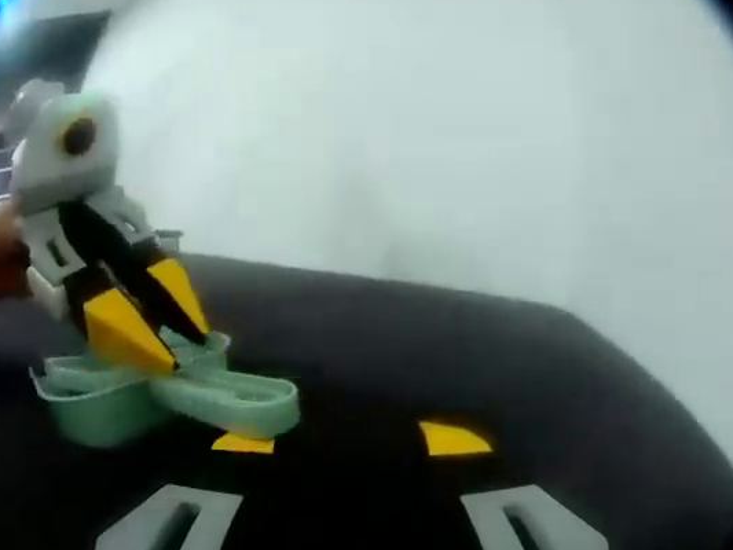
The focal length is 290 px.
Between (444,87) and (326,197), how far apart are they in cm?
38.1

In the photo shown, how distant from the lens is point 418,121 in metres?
0.570

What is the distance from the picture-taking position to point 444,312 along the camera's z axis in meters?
0.404

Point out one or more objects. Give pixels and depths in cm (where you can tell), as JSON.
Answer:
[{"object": "dark screen", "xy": [22, 50]}, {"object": "black tabletop", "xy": [524, 373], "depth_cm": 22.6}]

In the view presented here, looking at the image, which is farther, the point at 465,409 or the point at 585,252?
the point at 585,252

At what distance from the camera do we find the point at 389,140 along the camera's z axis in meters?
0.596

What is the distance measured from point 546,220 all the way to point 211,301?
629 mm

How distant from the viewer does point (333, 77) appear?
600mm

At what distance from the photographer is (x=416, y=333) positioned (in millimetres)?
312

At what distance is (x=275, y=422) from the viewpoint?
78mm

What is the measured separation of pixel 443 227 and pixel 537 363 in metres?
0.398

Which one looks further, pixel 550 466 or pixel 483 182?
pixel 483 182

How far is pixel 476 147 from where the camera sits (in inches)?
21.48

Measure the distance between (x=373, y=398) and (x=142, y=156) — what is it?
122.1 cm

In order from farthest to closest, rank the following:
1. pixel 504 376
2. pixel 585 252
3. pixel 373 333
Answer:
pixel 585 252, pixel 373 333, pixel 504 376

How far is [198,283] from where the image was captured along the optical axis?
1.391 feet

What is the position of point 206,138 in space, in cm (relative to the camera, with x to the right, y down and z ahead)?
(-47.9, -43.0, 72.6)

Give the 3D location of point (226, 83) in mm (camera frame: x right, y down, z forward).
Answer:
(-417, -601, 678)
